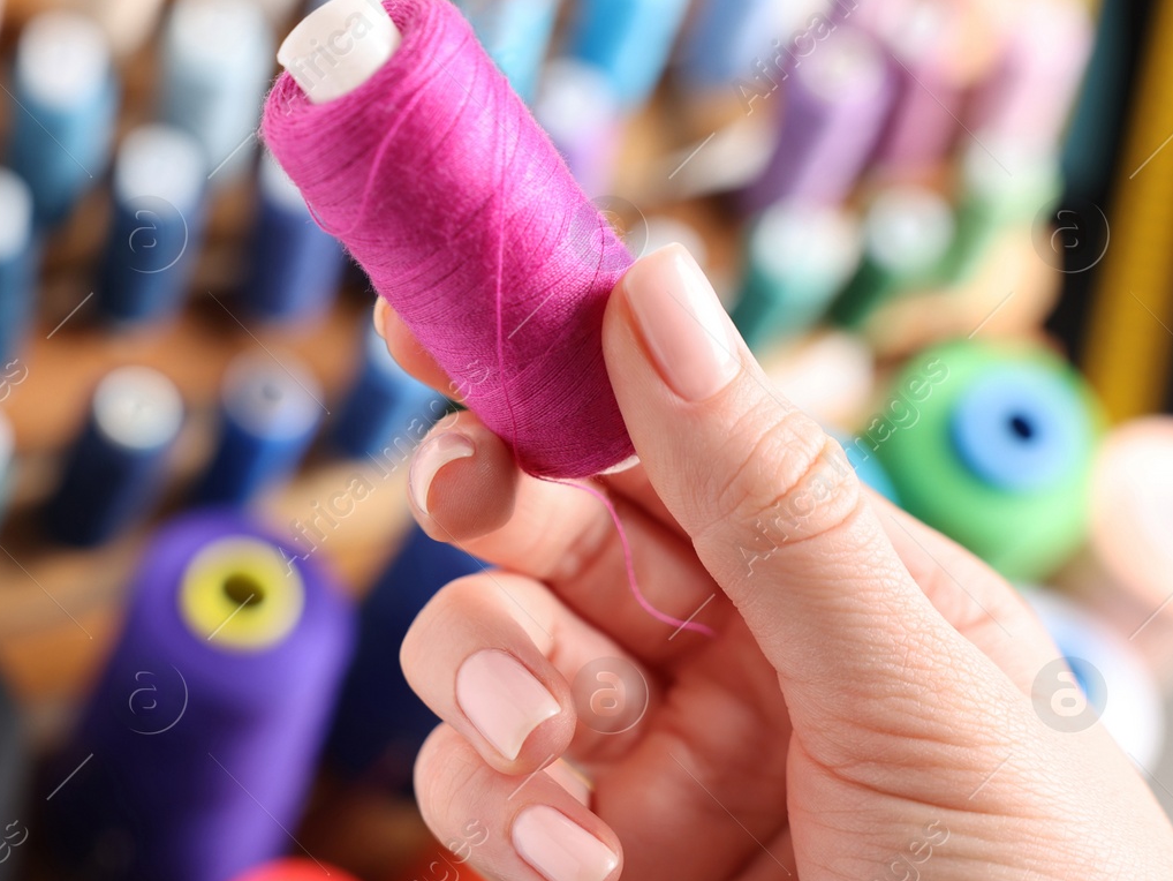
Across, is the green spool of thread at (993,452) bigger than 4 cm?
yes
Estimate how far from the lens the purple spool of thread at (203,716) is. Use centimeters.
49.4
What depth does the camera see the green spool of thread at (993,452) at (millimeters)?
601
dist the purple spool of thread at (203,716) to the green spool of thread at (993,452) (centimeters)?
23.8
